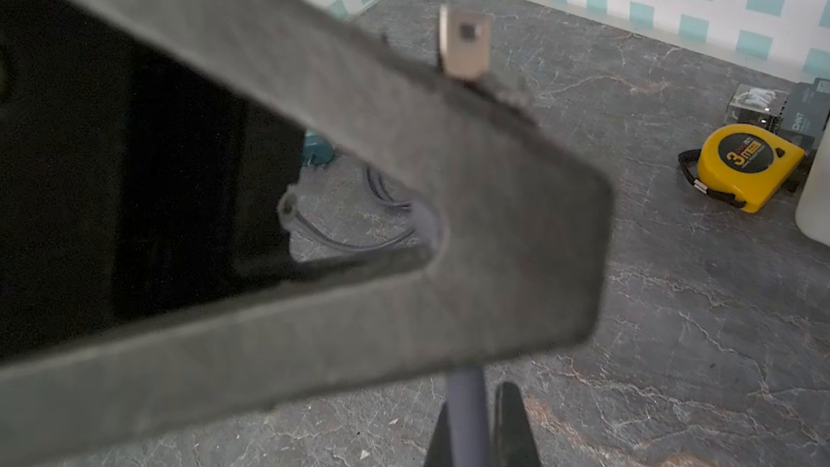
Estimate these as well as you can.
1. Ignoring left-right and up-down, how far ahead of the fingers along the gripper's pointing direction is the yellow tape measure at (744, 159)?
0.226 m.
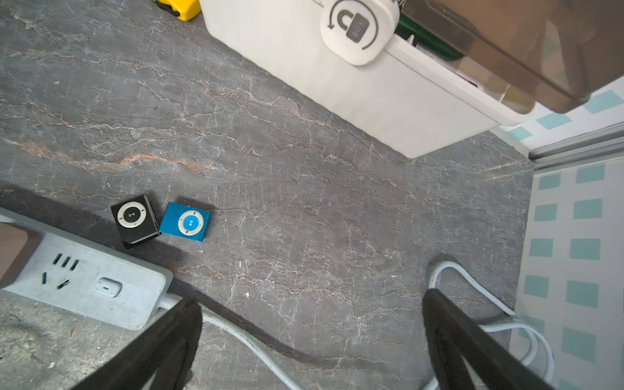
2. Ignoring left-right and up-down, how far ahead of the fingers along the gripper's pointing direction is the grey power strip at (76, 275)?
0.063 m.
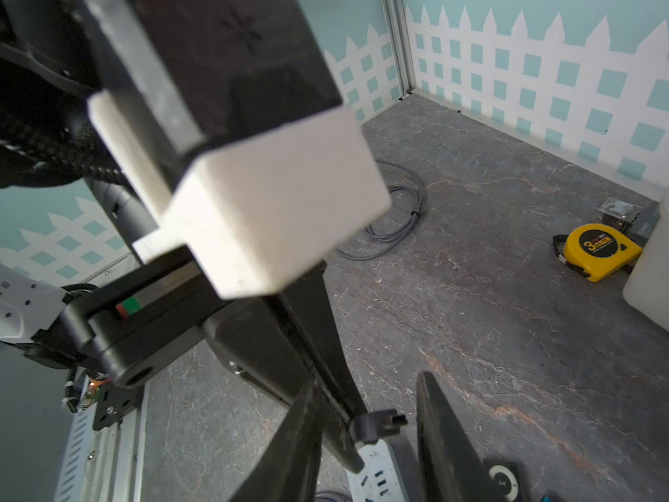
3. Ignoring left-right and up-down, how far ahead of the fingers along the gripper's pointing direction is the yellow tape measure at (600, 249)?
0.211 m.
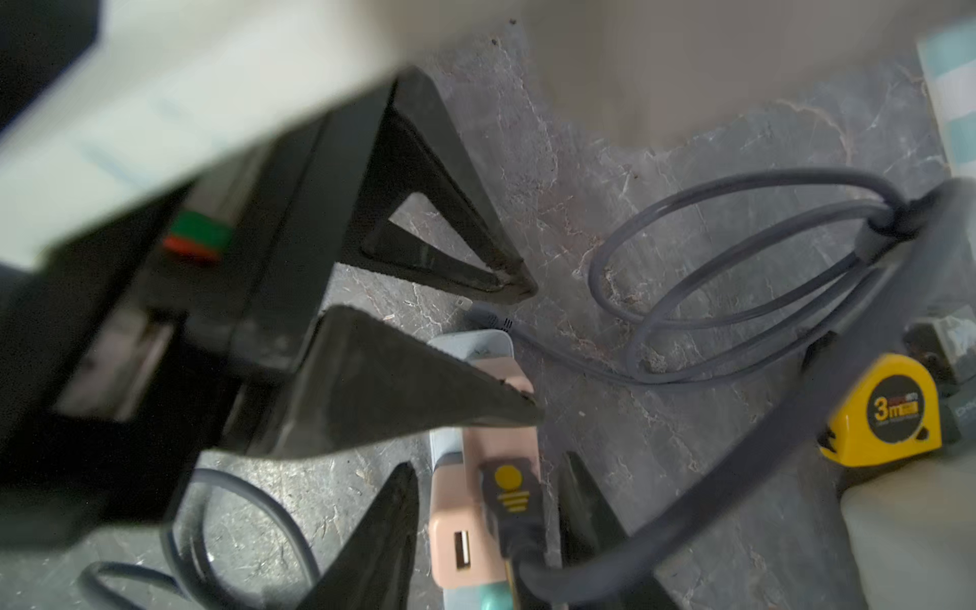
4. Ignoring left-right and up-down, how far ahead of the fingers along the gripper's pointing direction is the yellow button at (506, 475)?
0.007 m.
